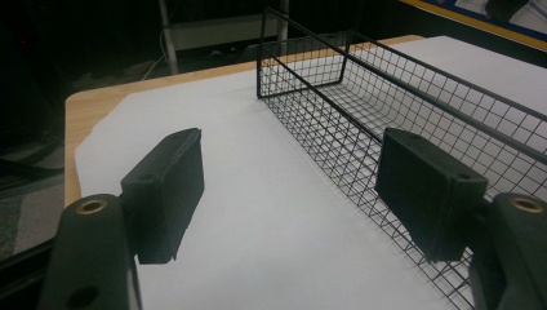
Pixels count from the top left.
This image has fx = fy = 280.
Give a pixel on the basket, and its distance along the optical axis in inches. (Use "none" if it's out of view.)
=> (x=414, y=109), 15.5 inches
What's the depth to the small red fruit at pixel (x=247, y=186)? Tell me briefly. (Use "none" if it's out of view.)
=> none
